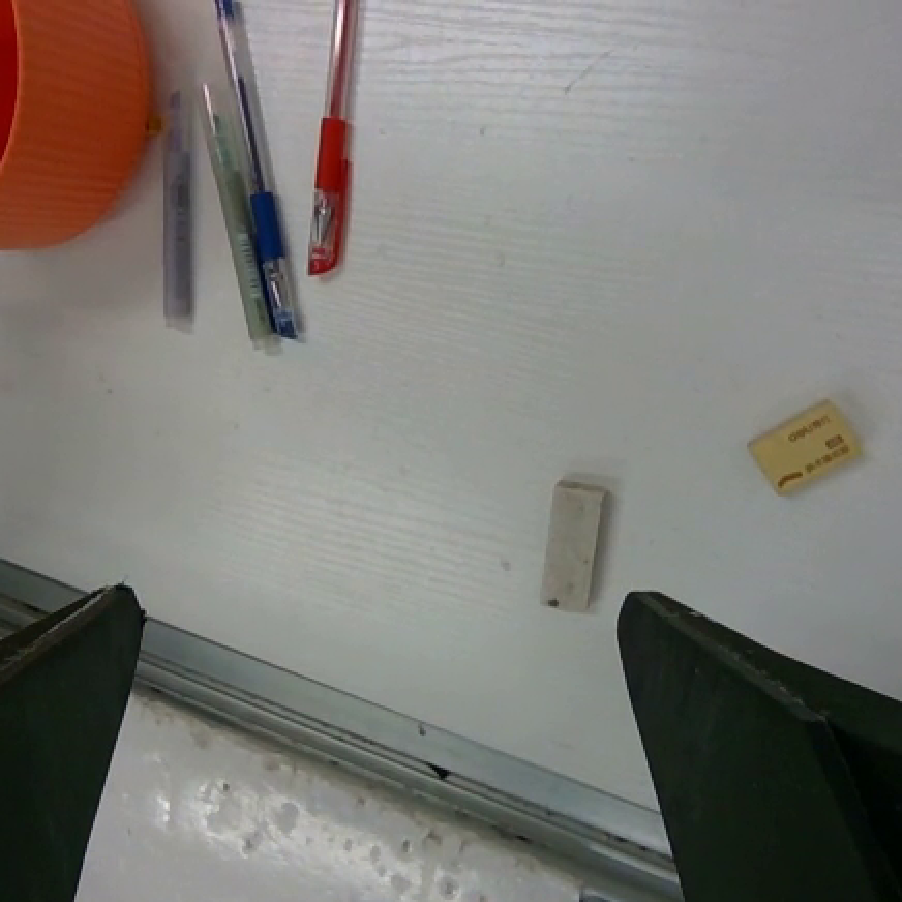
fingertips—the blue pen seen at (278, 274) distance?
roughly 10 in
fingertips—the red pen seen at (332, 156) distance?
roughly 10 in
